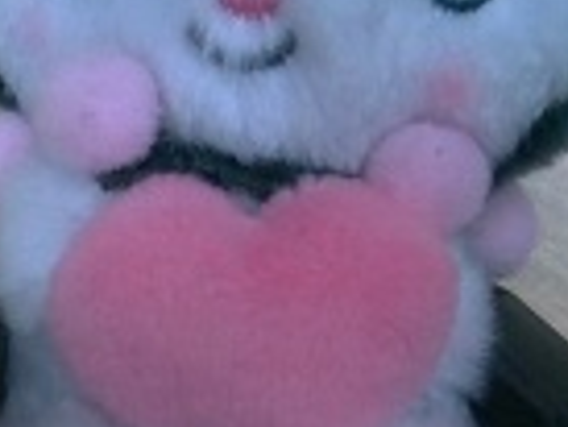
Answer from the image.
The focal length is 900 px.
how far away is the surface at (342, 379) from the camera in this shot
7.4 centimetres.

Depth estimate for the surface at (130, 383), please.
7.4 centimetres.

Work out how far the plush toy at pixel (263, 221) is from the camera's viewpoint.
7.7 centimetres.

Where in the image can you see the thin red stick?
Not in frame.

